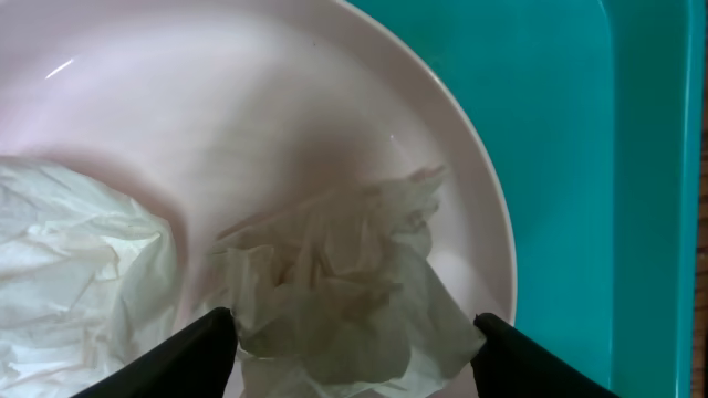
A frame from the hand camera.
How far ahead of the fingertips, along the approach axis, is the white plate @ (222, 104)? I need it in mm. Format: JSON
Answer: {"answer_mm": 34}
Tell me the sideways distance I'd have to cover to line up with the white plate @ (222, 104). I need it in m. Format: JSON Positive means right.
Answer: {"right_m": -0.037}
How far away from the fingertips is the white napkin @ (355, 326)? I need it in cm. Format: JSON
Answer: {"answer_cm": 0.6}
